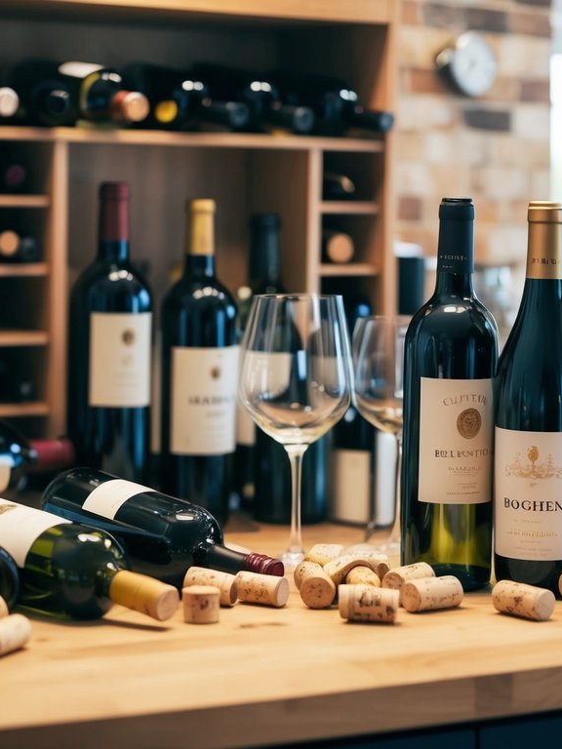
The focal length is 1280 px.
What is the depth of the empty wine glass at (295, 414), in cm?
130.7
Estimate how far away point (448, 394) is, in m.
1.16
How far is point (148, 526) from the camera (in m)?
1.17
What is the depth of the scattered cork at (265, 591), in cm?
112.4
